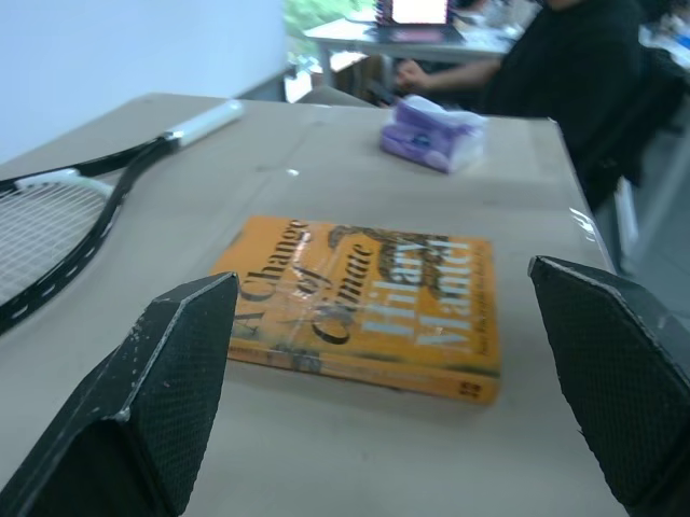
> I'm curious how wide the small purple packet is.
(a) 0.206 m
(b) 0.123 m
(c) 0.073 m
c
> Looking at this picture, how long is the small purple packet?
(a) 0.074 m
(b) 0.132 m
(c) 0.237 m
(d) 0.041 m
b
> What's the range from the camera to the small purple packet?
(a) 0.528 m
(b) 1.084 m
a
